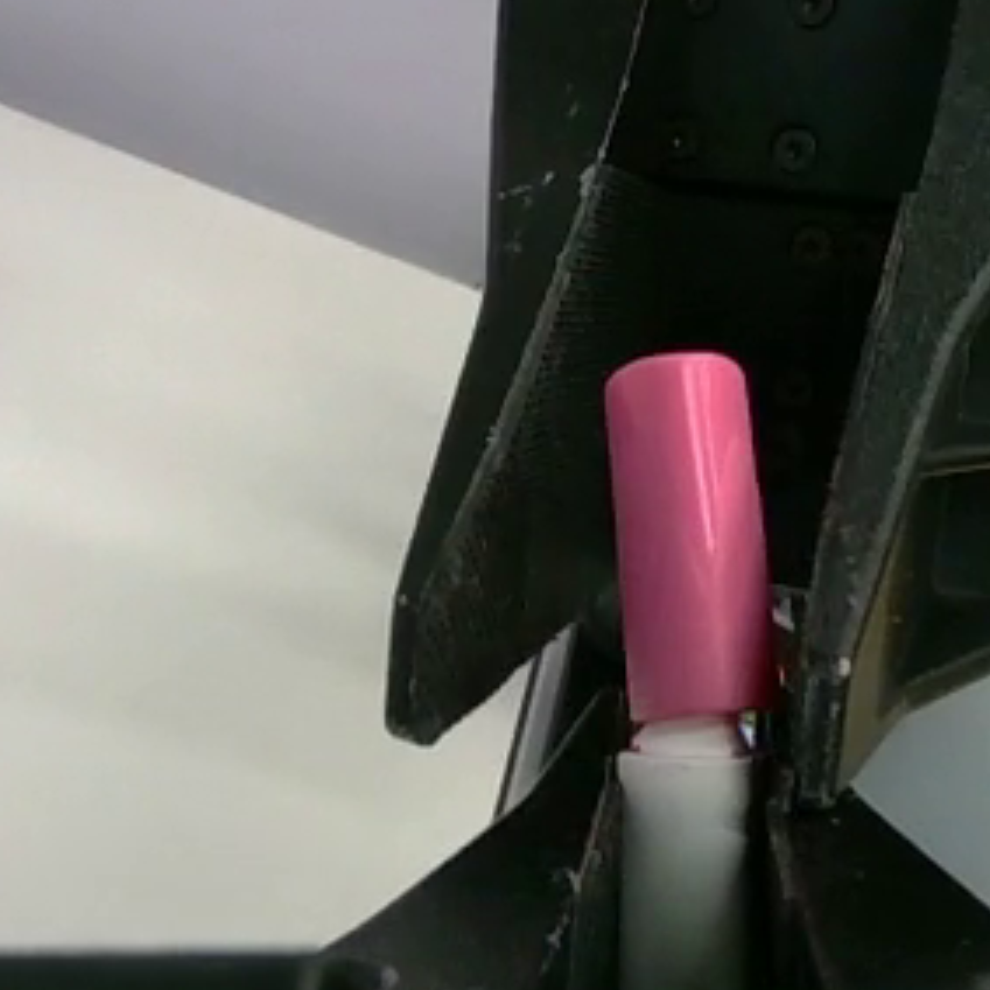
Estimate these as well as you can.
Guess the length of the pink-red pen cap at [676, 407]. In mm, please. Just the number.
34

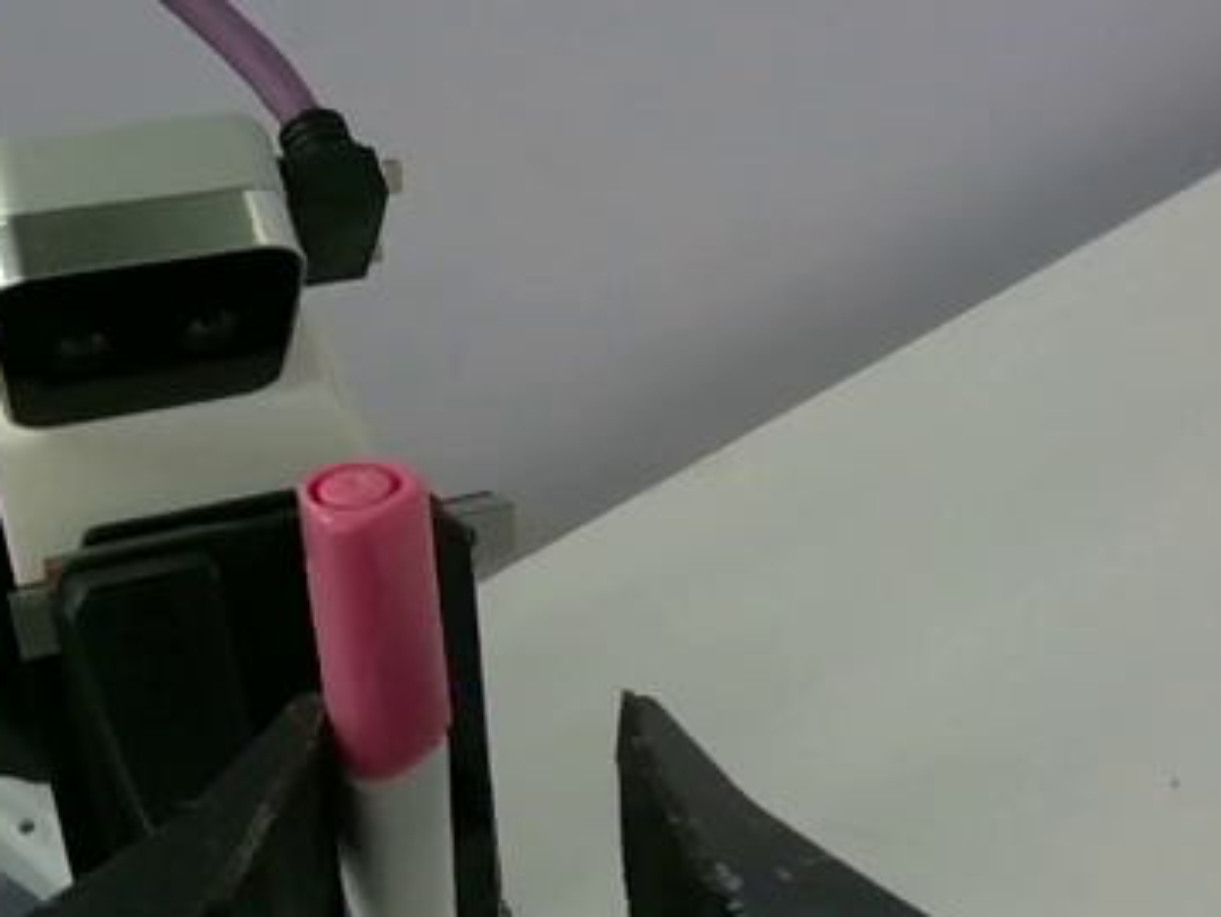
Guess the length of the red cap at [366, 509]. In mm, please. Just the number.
32

